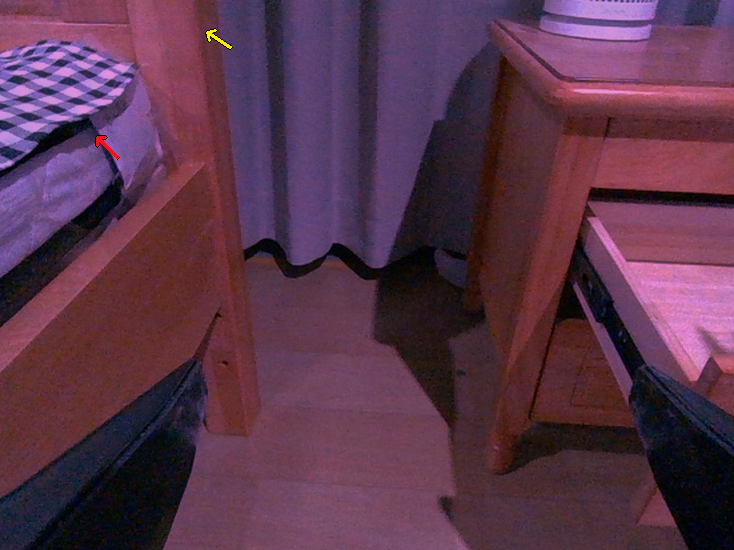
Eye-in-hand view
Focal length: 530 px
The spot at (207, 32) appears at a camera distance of 47.2 centimetres.
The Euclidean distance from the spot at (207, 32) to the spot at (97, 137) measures 15.5 centimetres.
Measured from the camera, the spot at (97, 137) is 38.5 centimetres away.
